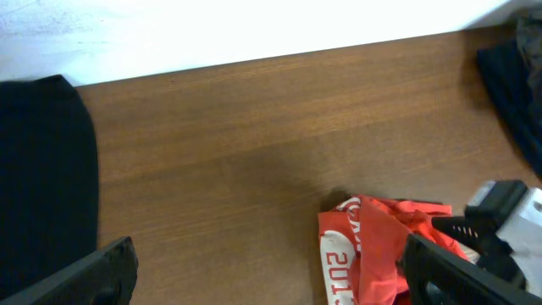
Operator: distance camera the black garment near [47, 140]
1) 14.6 inches 2) 20.8 inches
Robot: 1) 14.6 inches
Operator: How far do I need to slide sideways to line up with the black garment near [47, 140]?
1) 12.1 inches to the left 2) 12.1 inches to the right
Robot: 1) 12.1 inches to the left
